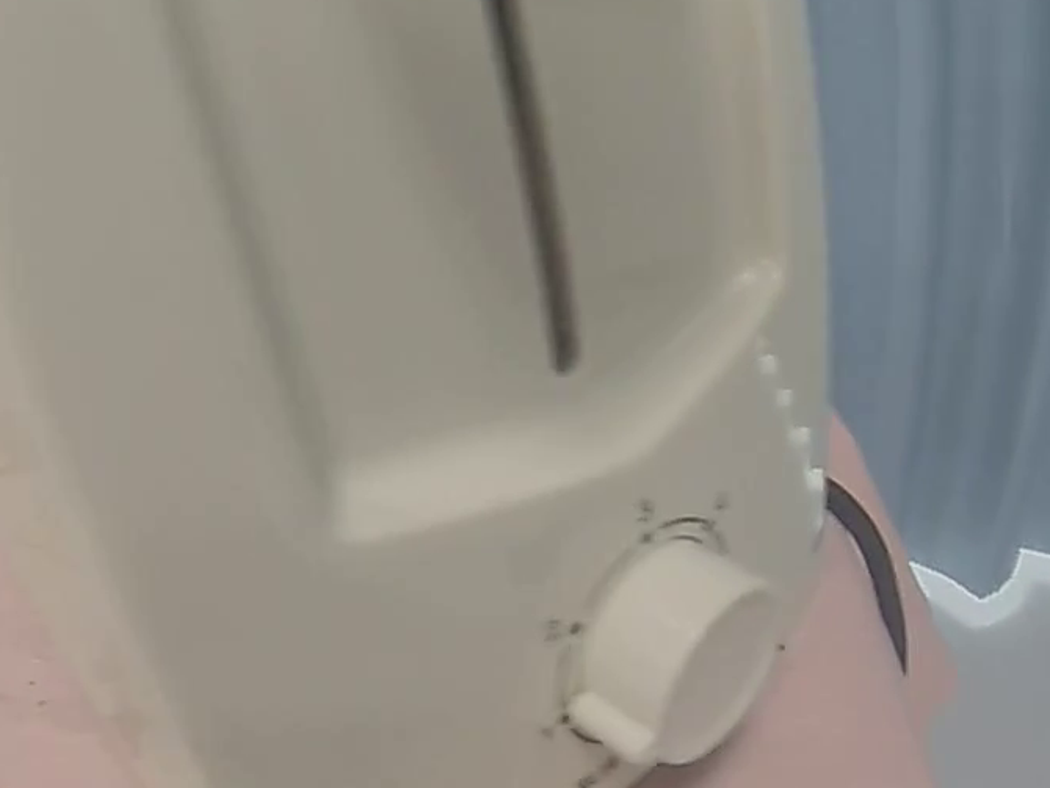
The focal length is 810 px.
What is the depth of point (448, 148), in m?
0.08
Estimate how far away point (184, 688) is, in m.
0.08
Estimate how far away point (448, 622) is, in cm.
9.0
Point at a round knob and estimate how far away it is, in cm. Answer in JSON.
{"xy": [662, 654], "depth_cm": 9.6}
